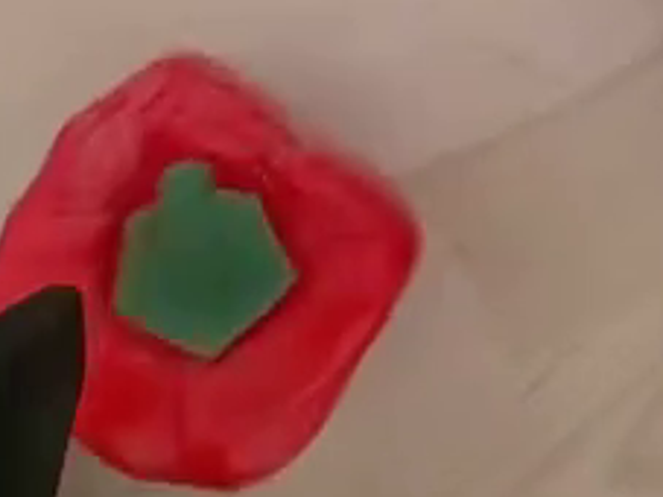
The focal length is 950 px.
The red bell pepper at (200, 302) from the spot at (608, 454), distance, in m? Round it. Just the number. 0.13
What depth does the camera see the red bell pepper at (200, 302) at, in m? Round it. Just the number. 0.15
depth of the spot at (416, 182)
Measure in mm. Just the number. 226
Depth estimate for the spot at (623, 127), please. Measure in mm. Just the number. 227
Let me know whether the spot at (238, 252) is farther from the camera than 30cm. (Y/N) N.
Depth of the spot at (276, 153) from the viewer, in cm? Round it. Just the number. 15
